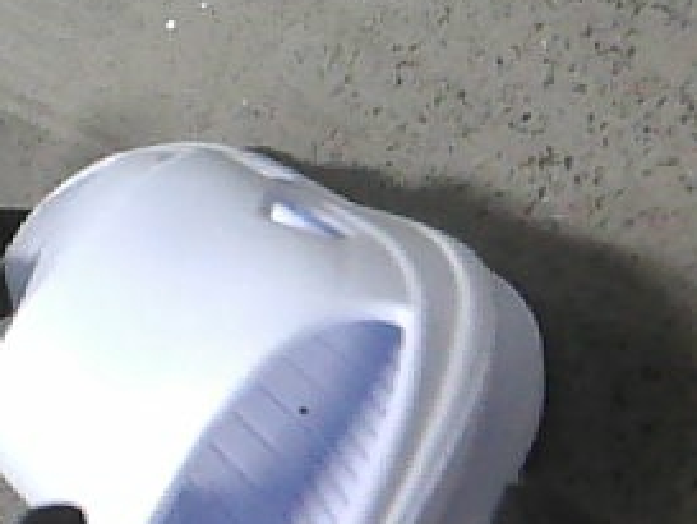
Could you estimate how far the spot at (x=591, y=295) is from the camera? 28.0 centimetres.
Which is nearer to us in this shot, the spot at (x=95, y=203) or the spot at (x=591, y=177)? The spot at (x=591, y=177).
nearer the camera? the spot at (x=624, y=484) or the spot at (x=532, y=187) The spot at (x=624, y=484).
